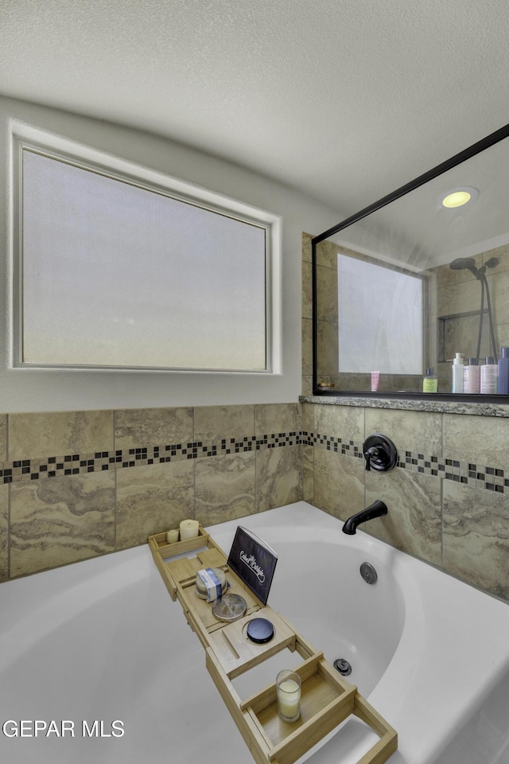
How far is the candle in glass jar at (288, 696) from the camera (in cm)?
65.3
